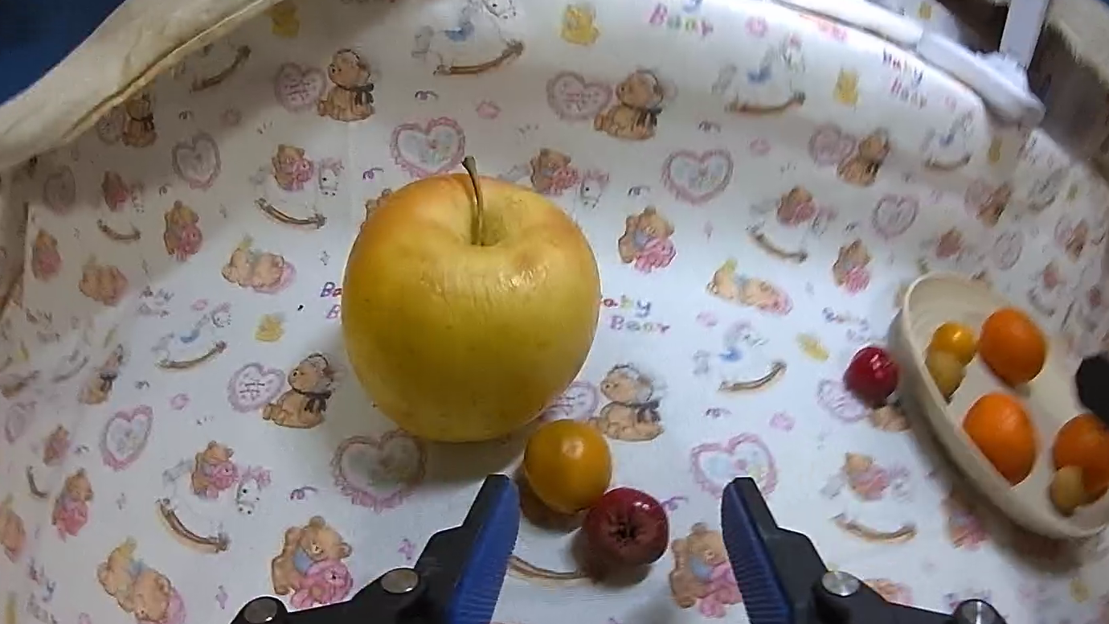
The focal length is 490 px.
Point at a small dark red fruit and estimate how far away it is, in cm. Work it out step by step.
Position in the image: (626, 527)
Endpoints: (583, 527), (668, 527)
Apparent size = 668 − 583 = 85 px
True size ≈ 2.5 cm
Depth = focal length × true size ÷ apparent size = 490 × 2.5 ÷ 85 = 14.4 cm
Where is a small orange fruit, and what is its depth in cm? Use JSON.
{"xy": [996, 423], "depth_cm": 17.2}
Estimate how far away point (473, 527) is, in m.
0.09
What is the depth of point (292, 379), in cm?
17.2
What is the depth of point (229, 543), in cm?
12.2
